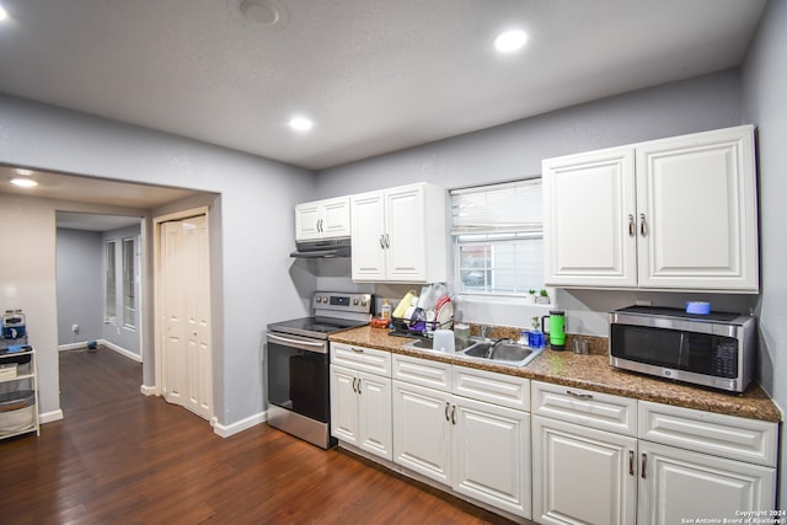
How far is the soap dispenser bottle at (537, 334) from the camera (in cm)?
239.5
